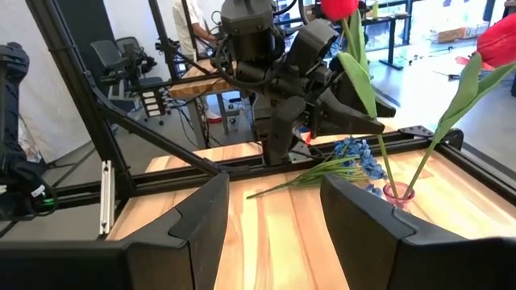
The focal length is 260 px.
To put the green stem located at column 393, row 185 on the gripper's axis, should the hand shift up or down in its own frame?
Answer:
It's down in the gripper's frame.
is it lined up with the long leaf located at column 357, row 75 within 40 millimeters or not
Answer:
No.
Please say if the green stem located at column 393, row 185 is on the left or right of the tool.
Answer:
Right for the green stem located at column 393, row 185.
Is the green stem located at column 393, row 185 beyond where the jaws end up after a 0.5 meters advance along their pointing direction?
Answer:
No.
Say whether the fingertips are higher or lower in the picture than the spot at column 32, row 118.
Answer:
In the picture, the fingertips appear lower than the spot at column 32, row 118.
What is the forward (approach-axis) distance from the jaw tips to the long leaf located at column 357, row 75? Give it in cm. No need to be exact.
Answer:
Roughly 19 centimeters ahead of the tips.
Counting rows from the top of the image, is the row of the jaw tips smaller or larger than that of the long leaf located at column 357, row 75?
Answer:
The row number is larger for the jaw tips.
